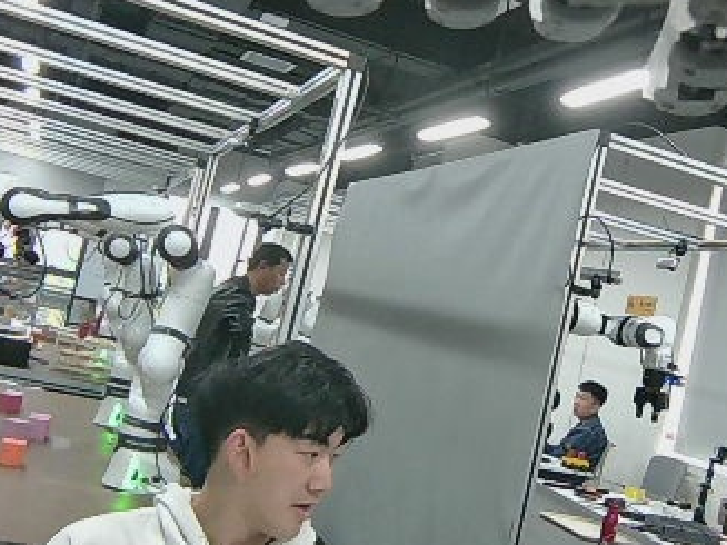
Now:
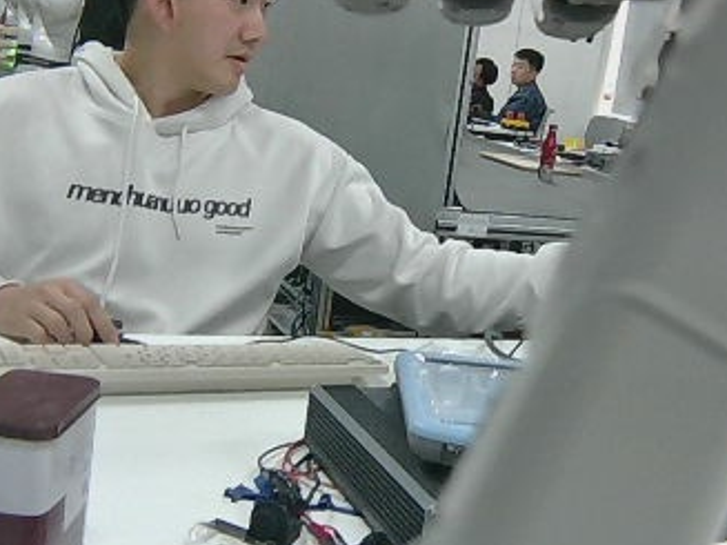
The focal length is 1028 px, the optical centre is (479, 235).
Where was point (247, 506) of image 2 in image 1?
out of view
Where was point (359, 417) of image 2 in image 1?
out of view
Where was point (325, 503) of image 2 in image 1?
out of view
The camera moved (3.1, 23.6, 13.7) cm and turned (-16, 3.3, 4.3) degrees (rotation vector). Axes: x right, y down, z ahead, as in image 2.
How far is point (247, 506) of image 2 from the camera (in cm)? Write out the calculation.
In image 1: out of view, so can't triangulate
Estimated depth ≈ 79.8 cm
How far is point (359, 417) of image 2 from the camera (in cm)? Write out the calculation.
In image 1: out of view, so can't triangulate
Estimated depth ≈ 84.4 cm
